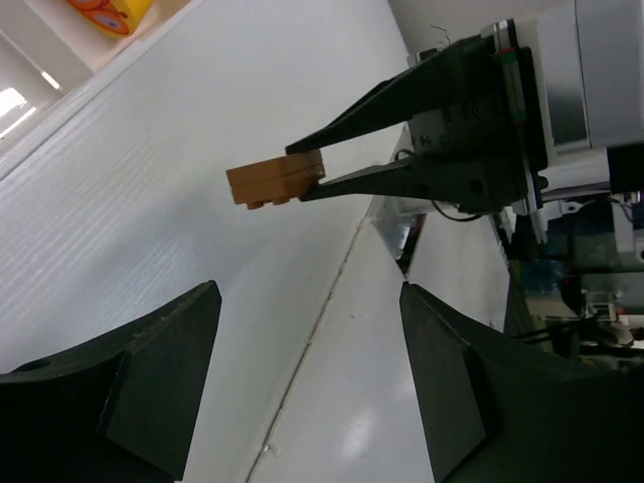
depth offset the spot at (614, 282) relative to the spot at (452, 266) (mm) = 3305
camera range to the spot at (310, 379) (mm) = 383
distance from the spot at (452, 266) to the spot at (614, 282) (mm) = 4311
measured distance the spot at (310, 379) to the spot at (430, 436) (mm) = 286
